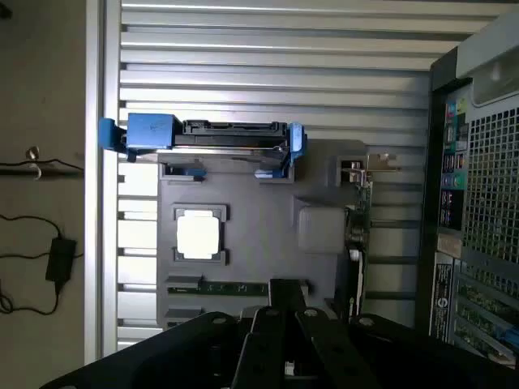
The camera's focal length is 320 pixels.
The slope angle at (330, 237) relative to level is 2°.
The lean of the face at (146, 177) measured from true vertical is 90°.
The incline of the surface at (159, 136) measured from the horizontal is 5°.
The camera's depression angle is 88°.
